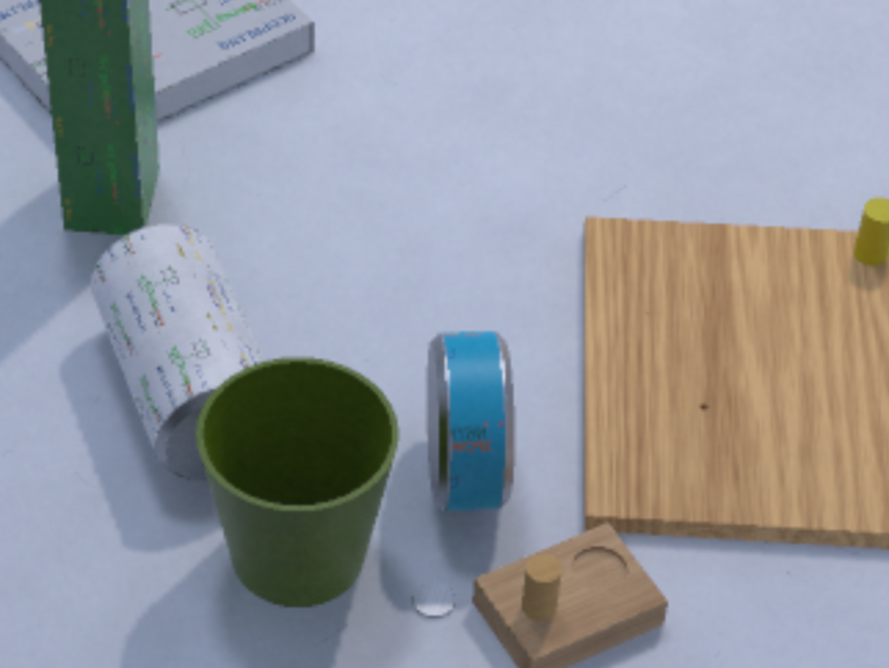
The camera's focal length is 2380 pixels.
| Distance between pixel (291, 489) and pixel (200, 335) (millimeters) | 87 |
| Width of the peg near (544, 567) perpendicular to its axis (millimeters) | 16 |
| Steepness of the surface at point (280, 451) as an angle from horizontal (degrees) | 81 |
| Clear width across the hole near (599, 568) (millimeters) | 26 |
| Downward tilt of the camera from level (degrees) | 47 |
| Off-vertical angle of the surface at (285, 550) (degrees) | 9 |
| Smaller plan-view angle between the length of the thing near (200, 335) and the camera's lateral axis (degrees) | 69 |
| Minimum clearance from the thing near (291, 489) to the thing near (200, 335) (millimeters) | 13 |
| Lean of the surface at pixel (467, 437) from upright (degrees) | 39 |
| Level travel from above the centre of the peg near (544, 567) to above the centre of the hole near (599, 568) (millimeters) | 37 |
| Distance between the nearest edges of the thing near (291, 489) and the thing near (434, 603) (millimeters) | 27 |
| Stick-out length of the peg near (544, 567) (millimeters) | 30 |
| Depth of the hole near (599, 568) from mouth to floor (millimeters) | 3 |
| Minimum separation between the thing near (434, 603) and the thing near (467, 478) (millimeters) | 34 |
